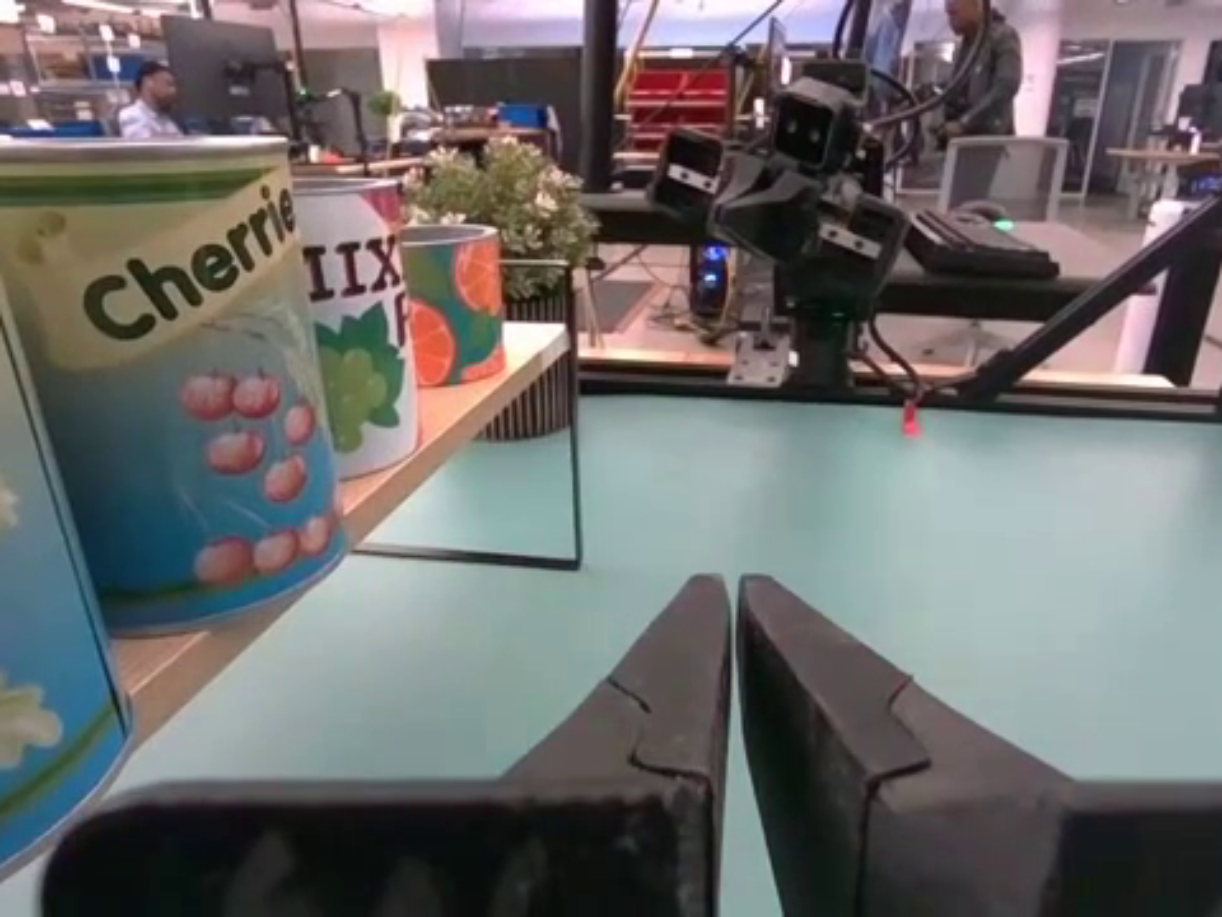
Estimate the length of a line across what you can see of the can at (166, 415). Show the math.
Actual span ~ 9.7 cm
Edge pixels: (125, 142), (198, 628)
Span in the image = sqrt((198 - 125)**2 + (628 - 142)**2) = 491 px
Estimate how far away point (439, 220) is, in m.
0.629
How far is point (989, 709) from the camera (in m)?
0.376
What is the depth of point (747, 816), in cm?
32.1
